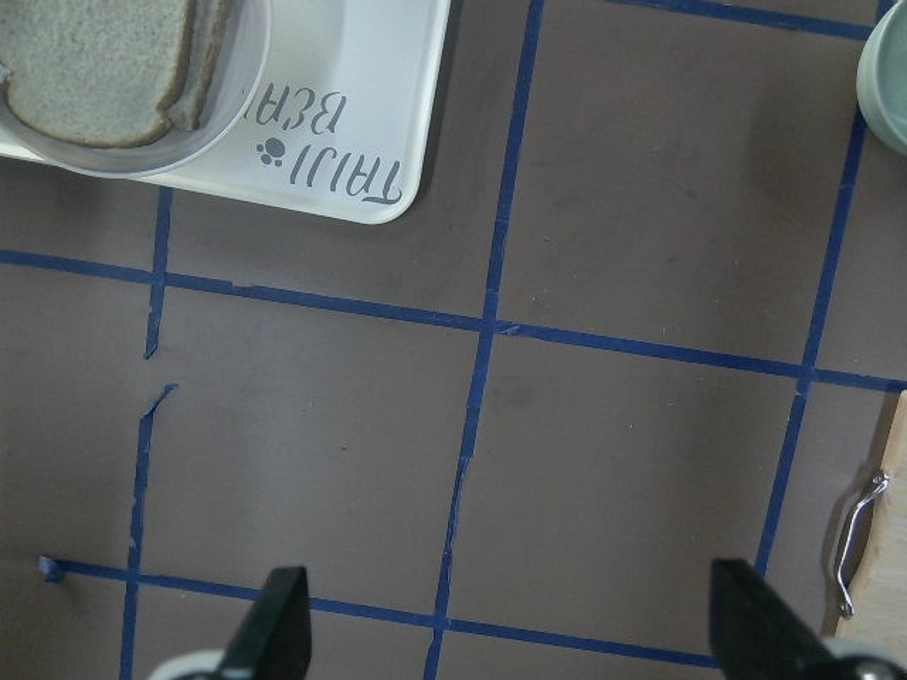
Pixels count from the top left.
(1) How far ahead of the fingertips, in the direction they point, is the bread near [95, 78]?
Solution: 27.8cm
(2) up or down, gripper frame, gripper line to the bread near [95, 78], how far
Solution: up: 20.1cm
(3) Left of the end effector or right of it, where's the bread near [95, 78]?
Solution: left
